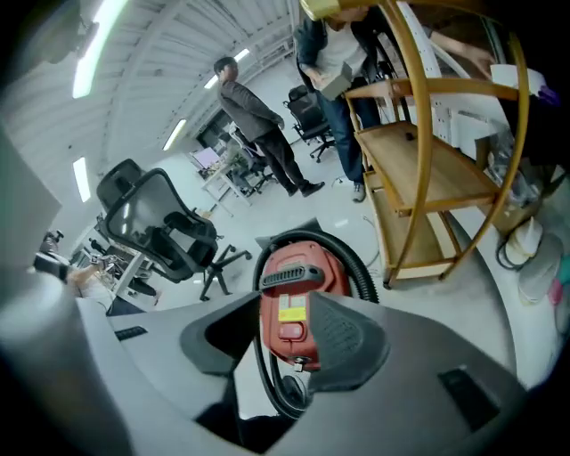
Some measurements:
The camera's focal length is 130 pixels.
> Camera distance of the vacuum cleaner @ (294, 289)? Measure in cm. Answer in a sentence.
The vacuum cleaner @ (294, 289) lies at roughly 28.0 cm from the camera.
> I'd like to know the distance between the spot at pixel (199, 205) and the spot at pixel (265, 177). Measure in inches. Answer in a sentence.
From the spot at pixel (199, 205) to the spot at pixel (265, 177) it is 116.8 in.
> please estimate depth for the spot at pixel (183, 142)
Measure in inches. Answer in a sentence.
From where the picture was taken, the spot at pixel (183, 142) is about 150.5 in away.
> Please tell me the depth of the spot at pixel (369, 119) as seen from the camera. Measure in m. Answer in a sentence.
The camera is separated from the spot at pixel (369, 119) by 0.648 m.
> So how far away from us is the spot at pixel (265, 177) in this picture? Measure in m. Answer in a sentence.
From the lens, the spot at pixel (265, 177) is about 2.447 m away.
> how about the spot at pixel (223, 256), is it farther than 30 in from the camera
Yes
